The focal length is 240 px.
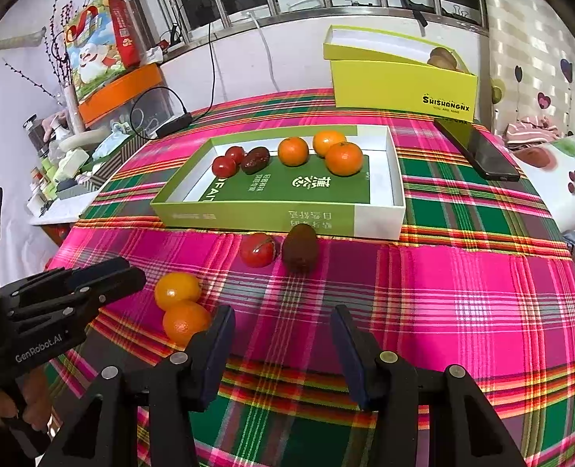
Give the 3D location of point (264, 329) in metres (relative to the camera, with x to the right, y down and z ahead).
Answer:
(-0.016, 0.066, 0.157)

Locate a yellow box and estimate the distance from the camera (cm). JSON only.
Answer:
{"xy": [400, 89], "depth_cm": 33.8}

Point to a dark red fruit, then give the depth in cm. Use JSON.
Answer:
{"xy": [256, 159], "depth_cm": 27.7}

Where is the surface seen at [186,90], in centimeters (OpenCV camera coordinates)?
(-32.3, -47.4, 64.3)

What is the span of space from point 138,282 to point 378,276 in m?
0.173

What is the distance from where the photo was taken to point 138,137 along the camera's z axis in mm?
533

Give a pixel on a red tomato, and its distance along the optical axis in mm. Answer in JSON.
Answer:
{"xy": [257, 249], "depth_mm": 181}

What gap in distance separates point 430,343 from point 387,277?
0.058 meters

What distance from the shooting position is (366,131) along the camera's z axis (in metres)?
0.261

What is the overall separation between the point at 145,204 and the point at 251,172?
16.6cm

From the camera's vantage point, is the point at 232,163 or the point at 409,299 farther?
the point at 232,163

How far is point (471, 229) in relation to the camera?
17.3 centimetres

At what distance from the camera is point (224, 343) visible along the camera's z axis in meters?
0.088

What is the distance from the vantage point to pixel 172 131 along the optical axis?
522mm

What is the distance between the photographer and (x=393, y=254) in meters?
0.176

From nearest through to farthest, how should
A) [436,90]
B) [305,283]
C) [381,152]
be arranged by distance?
[305,283], [381,152], [436,90]

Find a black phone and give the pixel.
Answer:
(479, 151)

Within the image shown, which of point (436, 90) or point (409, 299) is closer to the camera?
point (409, 299)

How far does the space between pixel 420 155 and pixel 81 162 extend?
0.835 meters

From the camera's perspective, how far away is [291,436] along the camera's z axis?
0.104 m

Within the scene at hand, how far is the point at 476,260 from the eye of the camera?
153 millimetres

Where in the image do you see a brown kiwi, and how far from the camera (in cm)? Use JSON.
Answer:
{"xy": [299, 247], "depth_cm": 17.3}

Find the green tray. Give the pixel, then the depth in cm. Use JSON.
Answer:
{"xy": [242, 218], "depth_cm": 21.0}
